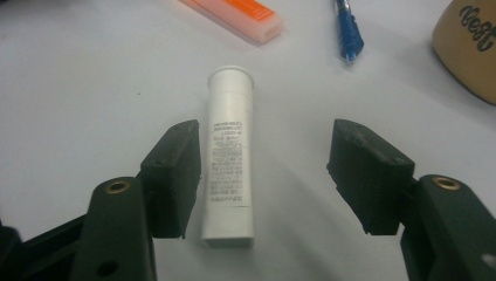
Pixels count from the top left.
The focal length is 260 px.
> How far is the matt white table seen at (88,100) from the white tube seen at (229,155), in centimeters?
About 11.0 cm.
> Depth reading at the matt white table seen at (88,100), in centimeters?
The camera is 16.1 cm from the matt white table seen at (88,100).
> I'm curious how wide the white tube seen at (229,155) is. Report lengths in centimeters.
My estimate is 1.9 cm.
